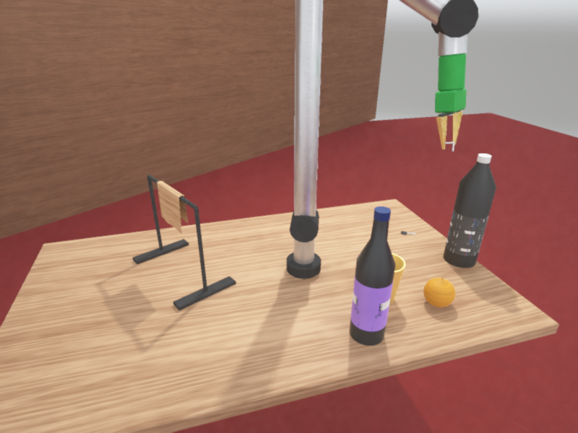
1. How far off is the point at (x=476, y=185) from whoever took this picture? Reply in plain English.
I'd say 968 mm.
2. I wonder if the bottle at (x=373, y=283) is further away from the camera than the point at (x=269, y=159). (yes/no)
no
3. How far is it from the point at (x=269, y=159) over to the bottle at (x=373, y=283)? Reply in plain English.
3489 mm
